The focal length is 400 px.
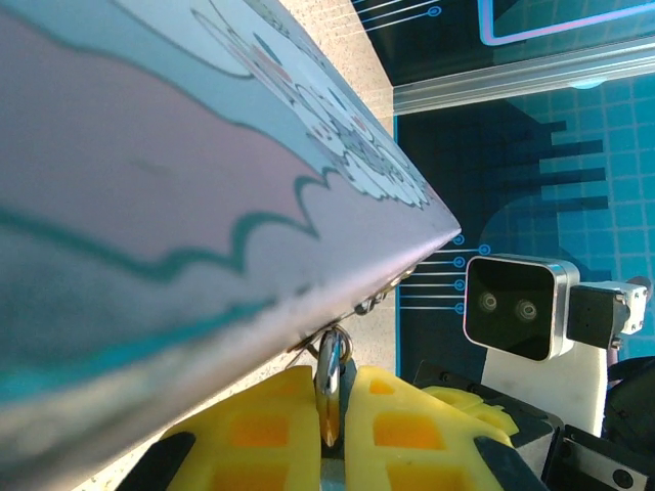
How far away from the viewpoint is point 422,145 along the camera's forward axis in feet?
2.273

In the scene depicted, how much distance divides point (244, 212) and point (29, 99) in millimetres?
32

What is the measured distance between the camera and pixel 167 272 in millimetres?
50

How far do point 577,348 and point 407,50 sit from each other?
1.795ft

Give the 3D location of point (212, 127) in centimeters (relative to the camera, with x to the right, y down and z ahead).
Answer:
(-2.1, -2.2, 7.4)

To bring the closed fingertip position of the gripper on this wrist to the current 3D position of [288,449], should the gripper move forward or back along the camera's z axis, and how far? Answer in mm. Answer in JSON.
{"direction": "back", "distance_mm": 34}

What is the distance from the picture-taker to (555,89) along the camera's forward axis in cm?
61.7

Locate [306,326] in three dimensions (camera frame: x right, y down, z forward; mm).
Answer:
(-4, 14, 70)

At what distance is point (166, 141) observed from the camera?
0.062 meters

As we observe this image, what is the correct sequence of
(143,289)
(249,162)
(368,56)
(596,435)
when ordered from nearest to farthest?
(143,289), (249,162), (596,435), (368,56)

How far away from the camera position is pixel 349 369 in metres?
0.089

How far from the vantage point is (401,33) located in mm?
562

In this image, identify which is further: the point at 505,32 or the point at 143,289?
the point at 505,32

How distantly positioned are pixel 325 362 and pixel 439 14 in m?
0.576

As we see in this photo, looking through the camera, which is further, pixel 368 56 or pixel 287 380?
pixel 368 56

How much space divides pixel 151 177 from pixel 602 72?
721 millimetres

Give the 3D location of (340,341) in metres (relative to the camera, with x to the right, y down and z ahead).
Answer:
(0.003, 0.020, 0.081)

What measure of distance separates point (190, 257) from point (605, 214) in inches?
26.27

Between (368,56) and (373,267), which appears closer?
(373,267)

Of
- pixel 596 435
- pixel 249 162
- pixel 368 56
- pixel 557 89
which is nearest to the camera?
pixel 249 162

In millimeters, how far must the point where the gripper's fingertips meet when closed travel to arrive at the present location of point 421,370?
124

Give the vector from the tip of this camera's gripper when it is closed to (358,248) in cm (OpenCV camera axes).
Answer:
(0.6, -3.4, 0.1)

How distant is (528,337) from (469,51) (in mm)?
554

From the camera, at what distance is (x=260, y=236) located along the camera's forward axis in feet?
0.221

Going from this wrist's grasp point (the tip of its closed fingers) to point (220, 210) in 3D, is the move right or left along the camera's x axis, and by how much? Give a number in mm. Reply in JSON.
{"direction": "left", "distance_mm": 18}

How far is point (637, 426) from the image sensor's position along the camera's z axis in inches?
7.52

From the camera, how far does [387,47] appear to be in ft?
1.940
